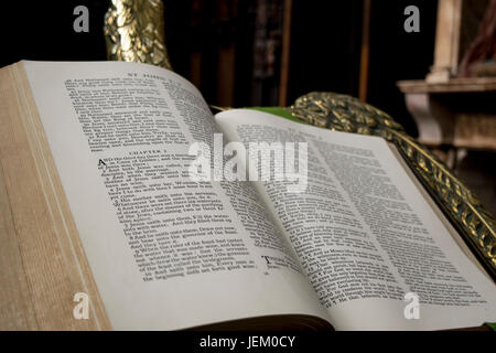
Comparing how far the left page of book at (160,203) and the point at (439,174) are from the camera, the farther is the point at (439,174).
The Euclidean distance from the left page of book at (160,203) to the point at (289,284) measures 165mm.
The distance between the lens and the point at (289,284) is 793mm.
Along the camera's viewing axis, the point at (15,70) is 950mm out.
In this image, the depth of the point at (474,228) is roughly 1038mm.
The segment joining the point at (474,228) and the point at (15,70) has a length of 655mm.
